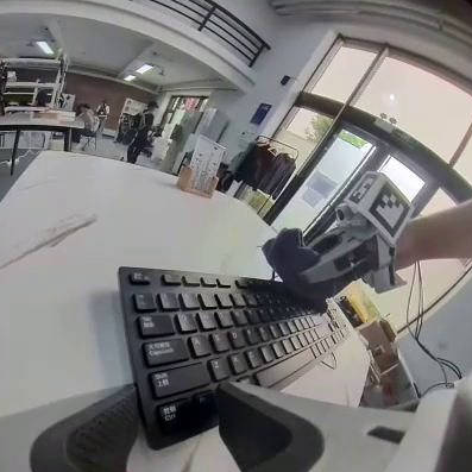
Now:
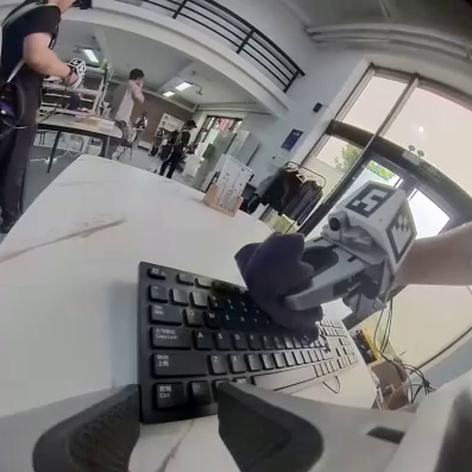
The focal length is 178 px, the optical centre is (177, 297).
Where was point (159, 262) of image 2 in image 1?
[141, 264]
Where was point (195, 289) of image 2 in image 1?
[184, 289]
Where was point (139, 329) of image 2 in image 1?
[130, 346]
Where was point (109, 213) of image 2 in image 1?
[78, 212]
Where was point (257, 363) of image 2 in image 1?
[257, 358]
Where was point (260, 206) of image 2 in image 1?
[234, 183]
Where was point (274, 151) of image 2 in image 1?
[243, 127]
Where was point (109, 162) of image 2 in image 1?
[74, 155]
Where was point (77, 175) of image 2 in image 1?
[41, 174]
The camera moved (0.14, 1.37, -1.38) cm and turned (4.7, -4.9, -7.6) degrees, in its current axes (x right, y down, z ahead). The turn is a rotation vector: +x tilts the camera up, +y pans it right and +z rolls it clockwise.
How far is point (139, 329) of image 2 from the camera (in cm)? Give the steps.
In image 1: (130, 346)
Lens distortion: small
With the camera's turn undone = (130, 346) rotated by (-4.7, 4.9, 7.6) degrees = (138, 355)
Parallax in y = 355 - 329 = 26 px
Pixels from centre = 355 - 297 = 58 px
Depth = (focal length · move down - pixels from centre · move ahead) / parallax = (178 · 1.37 - 58 · (-1.38)) / 26 = (243.86 - (-80.04)) / 26 = 323.9 / 26 = 12.5 cm
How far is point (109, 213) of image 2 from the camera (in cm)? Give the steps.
In image 1: (78, 212)
Lens distortion: too large to triangulate
Estimated depth ≈ 23.0 cm
